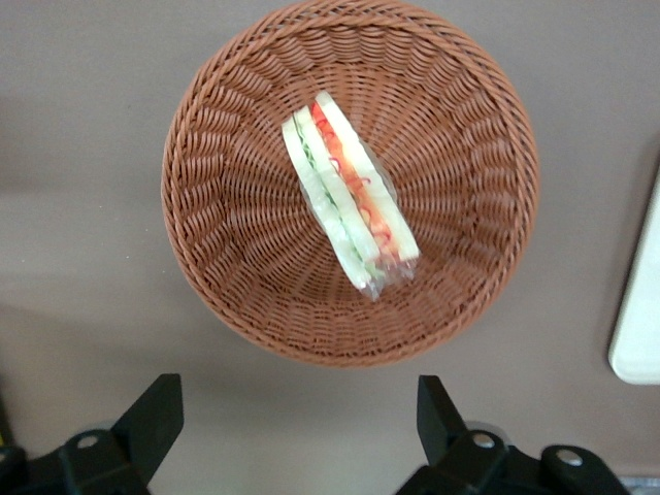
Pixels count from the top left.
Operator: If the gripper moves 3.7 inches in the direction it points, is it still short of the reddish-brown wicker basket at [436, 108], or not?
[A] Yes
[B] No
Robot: [A]
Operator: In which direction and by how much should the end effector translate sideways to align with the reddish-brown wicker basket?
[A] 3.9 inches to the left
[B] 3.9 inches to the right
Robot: [B]
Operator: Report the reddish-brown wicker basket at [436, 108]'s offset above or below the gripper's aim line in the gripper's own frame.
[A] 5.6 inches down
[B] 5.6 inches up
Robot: [B]
